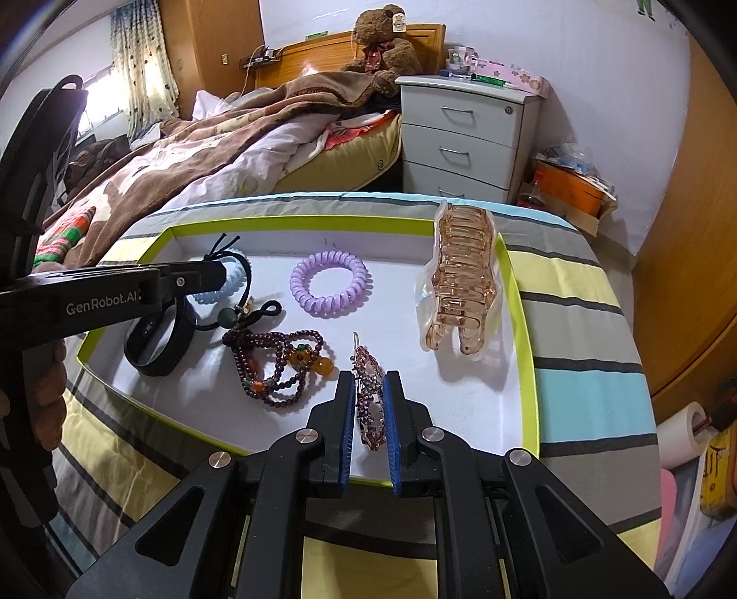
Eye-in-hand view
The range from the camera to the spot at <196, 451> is 12 centimetres.
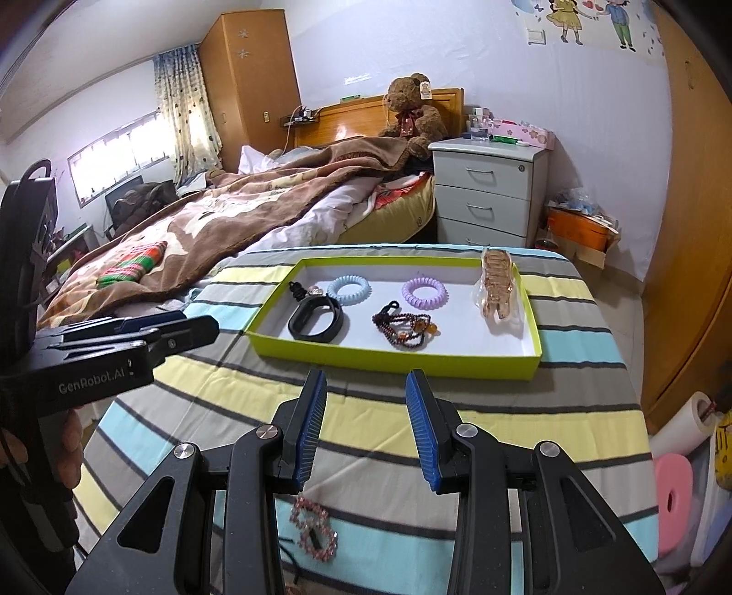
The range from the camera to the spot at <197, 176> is 209 centimetres.
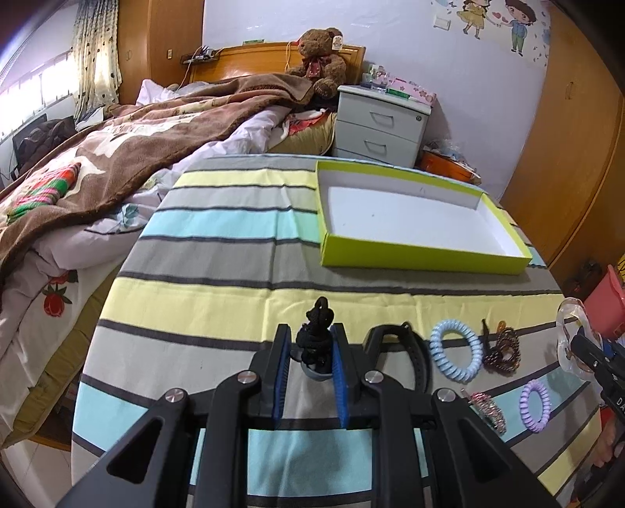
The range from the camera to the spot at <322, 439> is 12 centimetres.
